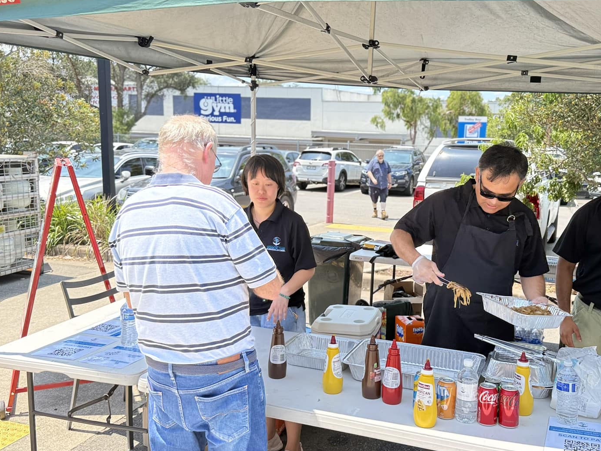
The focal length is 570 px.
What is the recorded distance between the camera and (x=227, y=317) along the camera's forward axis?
212 cm

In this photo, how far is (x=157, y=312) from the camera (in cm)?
211

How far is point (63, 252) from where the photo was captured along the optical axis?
919cm

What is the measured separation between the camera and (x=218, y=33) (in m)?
4.50

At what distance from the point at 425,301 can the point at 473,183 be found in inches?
28.5

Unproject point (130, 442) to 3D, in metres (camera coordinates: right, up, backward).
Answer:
(-1.11, -1.42, -3.92)

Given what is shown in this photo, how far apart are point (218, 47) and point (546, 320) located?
11.6 ft

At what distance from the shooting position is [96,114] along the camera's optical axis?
451 inches

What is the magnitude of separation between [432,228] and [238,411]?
60.4 inches

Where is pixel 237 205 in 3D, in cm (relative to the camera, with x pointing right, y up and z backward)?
(-23, 7, -214)

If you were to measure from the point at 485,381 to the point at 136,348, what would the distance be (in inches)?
73.4

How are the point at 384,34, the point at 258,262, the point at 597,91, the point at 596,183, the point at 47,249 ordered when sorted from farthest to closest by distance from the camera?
the point at 47,249
the point at 596,183
the point at 597,91
the point at 384,34
the point at 258,262

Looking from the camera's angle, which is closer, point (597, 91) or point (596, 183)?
point (597, 91)

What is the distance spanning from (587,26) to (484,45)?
853 mm

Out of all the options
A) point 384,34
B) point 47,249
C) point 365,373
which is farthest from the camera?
point 47,249

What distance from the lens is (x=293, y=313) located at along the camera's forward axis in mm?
3623

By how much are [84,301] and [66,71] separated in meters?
16.6

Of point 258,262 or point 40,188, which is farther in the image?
point 40,188

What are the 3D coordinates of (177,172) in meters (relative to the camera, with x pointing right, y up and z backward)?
(-0.44, 0.19, -2.12)

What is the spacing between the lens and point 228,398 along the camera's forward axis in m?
2.15

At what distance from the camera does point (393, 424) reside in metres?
2.29

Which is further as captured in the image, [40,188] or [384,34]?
[40,188]

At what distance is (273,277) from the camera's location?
2.15m
